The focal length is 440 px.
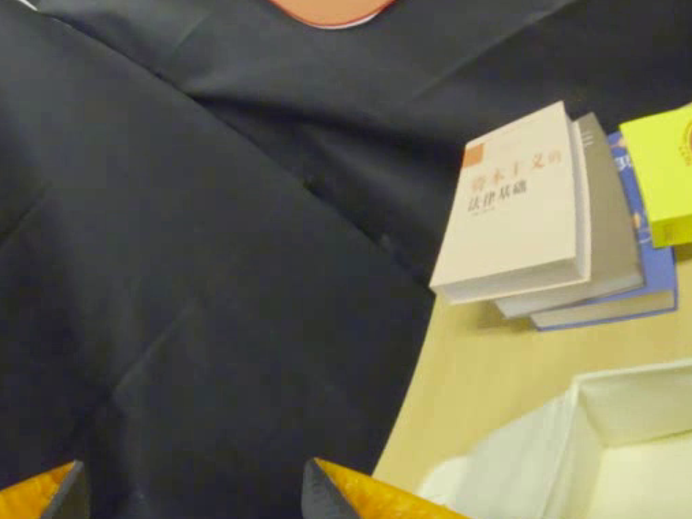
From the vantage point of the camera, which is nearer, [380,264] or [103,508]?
[103,508]

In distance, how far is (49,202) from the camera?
0.684 m

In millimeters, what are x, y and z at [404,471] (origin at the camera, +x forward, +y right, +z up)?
(440, 84, -265)

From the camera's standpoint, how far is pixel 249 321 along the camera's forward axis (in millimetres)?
820

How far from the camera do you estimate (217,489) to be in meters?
0.690

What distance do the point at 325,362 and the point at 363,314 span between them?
145mm

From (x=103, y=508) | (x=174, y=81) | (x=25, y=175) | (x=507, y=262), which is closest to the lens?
(x=507, y=262)

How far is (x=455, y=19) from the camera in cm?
60.3

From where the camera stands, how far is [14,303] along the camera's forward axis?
0.600 metres

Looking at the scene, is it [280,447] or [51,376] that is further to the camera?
[280,447]

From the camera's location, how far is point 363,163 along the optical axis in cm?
89.2

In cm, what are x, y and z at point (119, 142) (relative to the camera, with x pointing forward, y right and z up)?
(76.9, -43.7, 27.7)

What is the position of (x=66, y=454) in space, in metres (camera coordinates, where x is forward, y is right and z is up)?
(0.574, -0.455, -0.396)

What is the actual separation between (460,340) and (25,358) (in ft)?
2.260

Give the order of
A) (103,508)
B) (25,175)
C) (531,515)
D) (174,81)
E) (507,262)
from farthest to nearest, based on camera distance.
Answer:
(174,81), (25,175), (103,508), (507,262), (531,515)

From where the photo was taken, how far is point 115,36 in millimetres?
789

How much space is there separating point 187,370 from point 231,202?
0.387 meters

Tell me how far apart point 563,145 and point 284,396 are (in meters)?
0.693

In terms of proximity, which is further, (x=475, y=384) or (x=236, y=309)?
(x=236, y=309)

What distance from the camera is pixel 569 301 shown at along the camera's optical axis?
407mm

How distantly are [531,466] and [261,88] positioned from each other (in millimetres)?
833

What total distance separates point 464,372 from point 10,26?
1.226 m

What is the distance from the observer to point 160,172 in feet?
2.617
